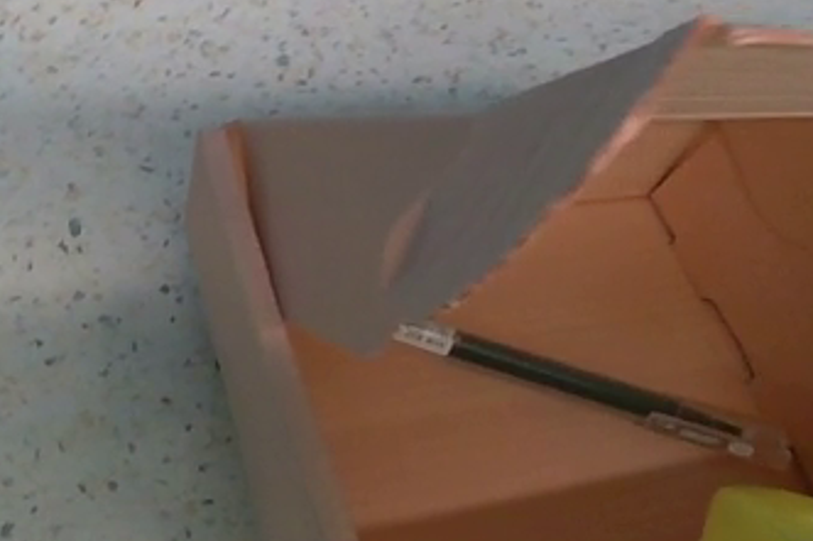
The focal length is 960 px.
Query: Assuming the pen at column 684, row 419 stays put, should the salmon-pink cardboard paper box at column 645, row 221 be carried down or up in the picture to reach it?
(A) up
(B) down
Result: B
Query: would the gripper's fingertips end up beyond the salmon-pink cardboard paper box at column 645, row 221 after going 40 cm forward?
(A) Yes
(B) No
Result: A
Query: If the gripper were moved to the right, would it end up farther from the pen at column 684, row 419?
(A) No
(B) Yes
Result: A
